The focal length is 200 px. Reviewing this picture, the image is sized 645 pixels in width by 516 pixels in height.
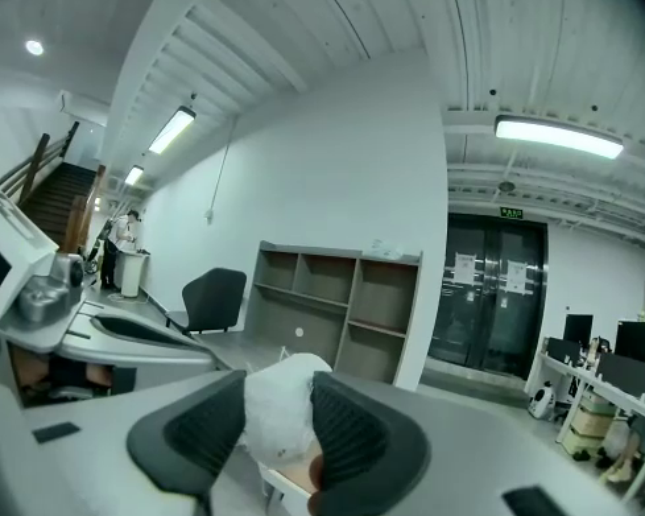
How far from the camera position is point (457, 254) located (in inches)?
112.32

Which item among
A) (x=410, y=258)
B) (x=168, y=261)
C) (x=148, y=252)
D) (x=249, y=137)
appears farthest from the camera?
(x=148, y=252)

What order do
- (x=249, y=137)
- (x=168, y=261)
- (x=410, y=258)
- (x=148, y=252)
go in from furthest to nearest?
(x=148, y=252) → (x=168, y=261) → (x=249, y=137) → (x=410, y=258)

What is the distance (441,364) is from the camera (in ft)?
8.33

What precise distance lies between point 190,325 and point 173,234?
1.80m

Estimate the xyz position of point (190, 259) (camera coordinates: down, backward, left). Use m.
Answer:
(-0.005, -1.753, 1.349)

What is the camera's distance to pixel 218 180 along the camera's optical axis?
1776 mm

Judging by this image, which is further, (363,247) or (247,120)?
(247,120)

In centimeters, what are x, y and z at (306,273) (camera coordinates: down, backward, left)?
(8.3, -104.2, 8.2)

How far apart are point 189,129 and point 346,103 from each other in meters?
2.28

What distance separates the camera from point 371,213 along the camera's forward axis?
0.98m

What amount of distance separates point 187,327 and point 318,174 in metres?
1.21

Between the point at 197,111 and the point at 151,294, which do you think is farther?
the point at 151,294

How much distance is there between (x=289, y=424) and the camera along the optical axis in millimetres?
80

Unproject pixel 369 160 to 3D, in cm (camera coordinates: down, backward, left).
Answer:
(-53.1, -104.4, -26.9)

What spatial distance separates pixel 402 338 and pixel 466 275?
8.792 feet

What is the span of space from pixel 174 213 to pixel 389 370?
2.90m

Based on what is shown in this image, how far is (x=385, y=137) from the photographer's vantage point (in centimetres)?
102.5

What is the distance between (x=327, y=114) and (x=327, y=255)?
1.05 m

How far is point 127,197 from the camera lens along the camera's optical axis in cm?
295.9

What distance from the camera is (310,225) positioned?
113.9 cm

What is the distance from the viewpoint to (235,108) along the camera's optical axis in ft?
6.13

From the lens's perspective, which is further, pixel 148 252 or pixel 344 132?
pixel 148 252
